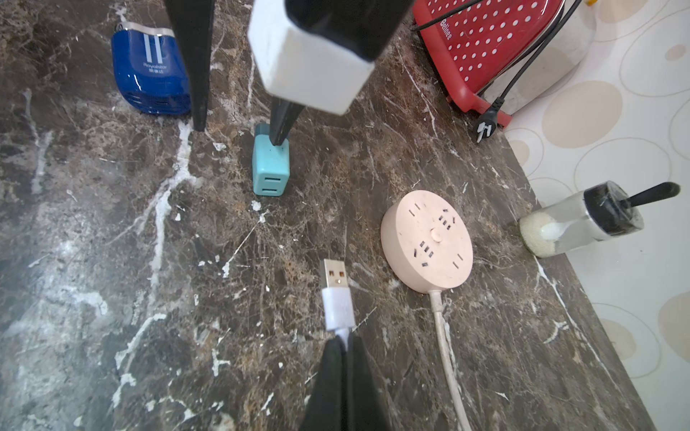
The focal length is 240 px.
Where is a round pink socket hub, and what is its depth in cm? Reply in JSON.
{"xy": [425, 237], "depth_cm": 24.2}
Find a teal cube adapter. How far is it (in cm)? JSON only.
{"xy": [271, 156], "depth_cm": 19.1}
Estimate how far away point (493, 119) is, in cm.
40.2
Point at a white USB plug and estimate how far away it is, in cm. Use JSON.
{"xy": [339, 311], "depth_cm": 10.0}
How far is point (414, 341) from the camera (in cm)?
22.5
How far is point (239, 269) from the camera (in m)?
0.188
